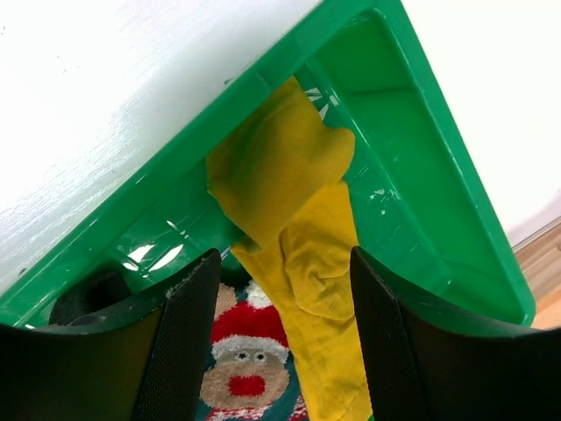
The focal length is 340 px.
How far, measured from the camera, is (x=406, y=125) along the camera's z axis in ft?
0.564

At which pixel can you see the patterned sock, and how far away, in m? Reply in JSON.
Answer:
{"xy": [245, 360], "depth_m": 0.195}

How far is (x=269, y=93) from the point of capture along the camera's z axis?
0.392ft

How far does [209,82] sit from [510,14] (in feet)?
0.703

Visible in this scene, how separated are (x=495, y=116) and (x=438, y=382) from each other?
0.832 feet

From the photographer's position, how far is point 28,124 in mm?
145

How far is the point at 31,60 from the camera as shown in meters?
0.139

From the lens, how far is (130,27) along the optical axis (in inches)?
5.89

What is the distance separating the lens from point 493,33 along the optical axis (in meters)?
0.232

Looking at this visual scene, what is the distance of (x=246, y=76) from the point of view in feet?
0.378

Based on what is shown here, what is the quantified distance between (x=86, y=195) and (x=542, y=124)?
33.2 centimetres

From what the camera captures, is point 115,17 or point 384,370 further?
point 115,17

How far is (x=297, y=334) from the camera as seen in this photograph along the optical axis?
0.197 meters

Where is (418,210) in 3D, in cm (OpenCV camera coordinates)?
(8.9, -0.1, 23.0)

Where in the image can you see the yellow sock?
[298,219]

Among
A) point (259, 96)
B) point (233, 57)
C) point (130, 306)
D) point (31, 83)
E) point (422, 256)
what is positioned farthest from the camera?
point (422, 256)

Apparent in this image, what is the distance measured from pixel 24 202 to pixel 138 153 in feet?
0.176

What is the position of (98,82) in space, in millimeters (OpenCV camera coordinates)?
(-83, -58, 151)

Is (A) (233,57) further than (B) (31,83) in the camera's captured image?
Yes
